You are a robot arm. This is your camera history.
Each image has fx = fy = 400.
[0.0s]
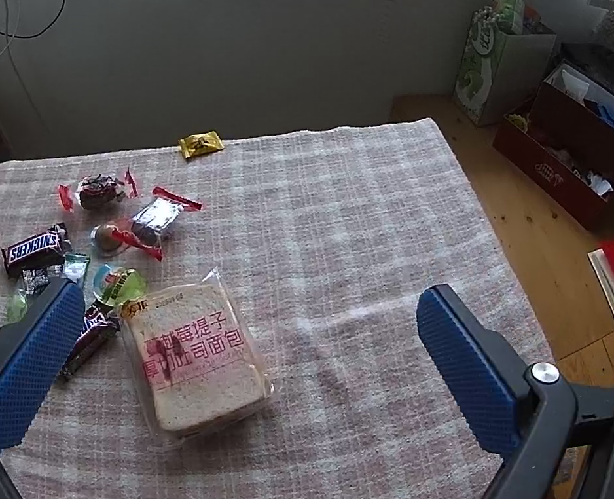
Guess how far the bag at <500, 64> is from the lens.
73.0 cm
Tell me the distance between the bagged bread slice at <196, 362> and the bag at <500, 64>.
82.0 cm
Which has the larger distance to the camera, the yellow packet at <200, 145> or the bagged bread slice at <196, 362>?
the yellow packet
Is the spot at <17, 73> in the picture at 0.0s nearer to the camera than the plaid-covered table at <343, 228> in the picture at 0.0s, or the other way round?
the plaid-covered table at <343, 228> in the picture at 0.0s
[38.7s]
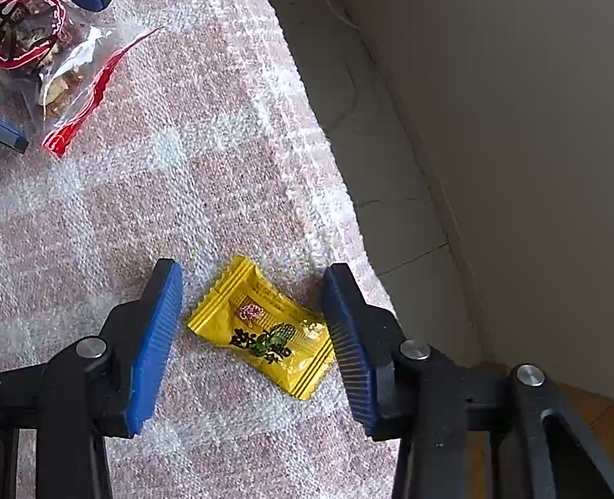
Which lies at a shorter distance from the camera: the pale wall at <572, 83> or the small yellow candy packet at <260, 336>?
the small yellow candy packet
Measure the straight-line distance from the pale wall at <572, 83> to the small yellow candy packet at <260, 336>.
43.7 cm
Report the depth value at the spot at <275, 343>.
12.4 cm
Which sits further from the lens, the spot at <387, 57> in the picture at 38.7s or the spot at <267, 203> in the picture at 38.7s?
the spot at <387, 57> in the picture at 38.7s
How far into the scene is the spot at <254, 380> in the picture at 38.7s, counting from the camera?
12.8 cm
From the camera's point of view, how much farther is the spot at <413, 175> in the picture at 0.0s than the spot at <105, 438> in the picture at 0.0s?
17.2 cm
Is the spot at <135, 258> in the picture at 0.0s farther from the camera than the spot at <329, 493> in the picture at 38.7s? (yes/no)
yes
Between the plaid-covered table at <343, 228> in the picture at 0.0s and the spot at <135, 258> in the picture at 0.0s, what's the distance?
19.9 cm
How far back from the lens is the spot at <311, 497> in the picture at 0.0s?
25.1 cm
